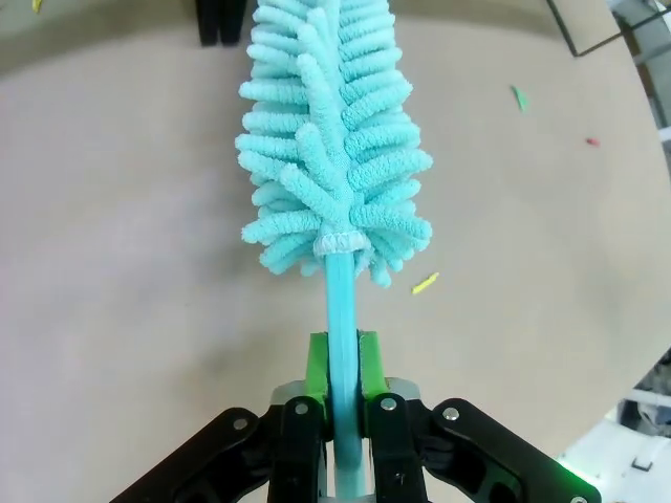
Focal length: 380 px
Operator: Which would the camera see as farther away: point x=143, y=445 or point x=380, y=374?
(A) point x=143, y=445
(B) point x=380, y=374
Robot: (A) point x=143, y=445
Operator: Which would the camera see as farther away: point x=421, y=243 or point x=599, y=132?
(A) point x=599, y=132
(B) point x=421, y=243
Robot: (A) point x=599, y=132
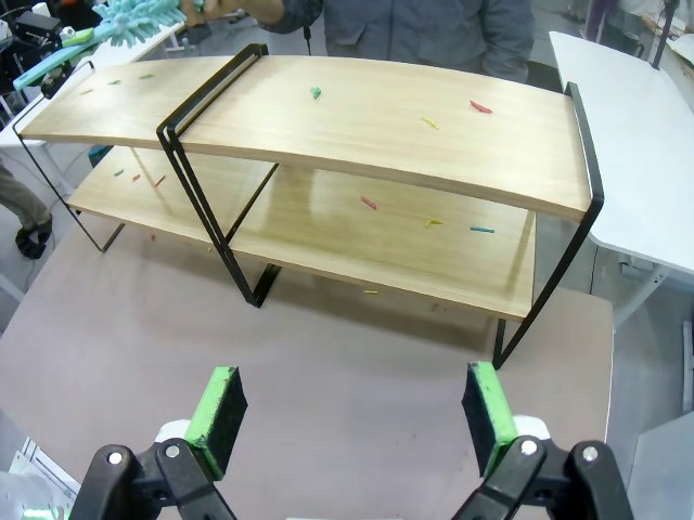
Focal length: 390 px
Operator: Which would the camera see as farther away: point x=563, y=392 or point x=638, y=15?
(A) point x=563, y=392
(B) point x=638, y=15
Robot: (B) point x=638, y=15
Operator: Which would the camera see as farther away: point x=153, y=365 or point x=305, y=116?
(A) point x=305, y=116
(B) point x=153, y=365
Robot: (B) point x=153, y=365
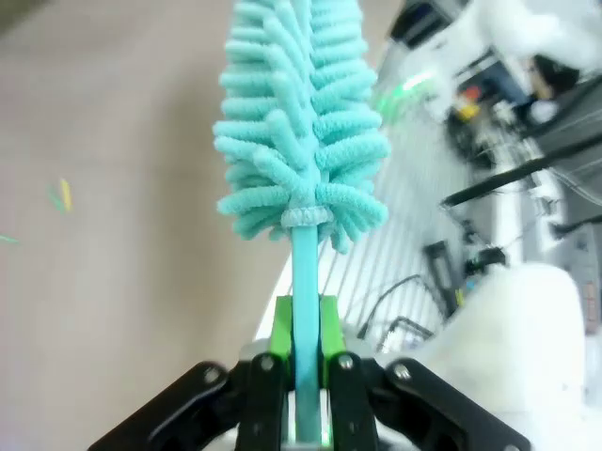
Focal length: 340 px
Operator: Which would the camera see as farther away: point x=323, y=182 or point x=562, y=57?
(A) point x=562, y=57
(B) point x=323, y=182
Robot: (A) point x=562, y=57
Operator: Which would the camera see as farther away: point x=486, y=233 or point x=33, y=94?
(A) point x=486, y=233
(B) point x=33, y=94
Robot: (A) point x=486, y=233
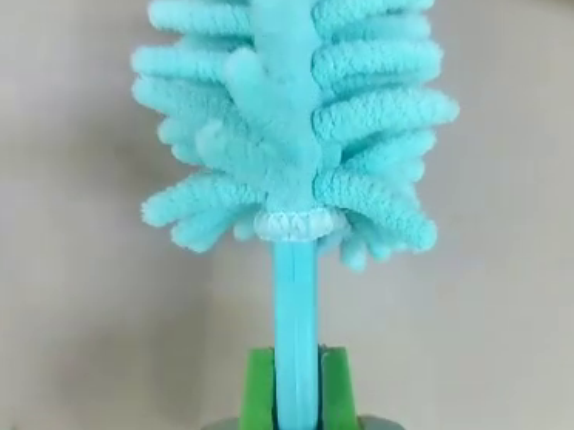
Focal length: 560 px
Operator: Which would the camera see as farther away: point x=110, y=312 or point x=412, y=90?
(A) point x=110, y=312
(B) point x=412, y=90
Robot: (A) point x=110, y=312
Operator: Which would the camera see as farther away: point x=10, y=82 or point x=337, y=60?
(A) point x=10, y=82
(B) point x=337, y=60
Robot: (A) point x=10, y=82
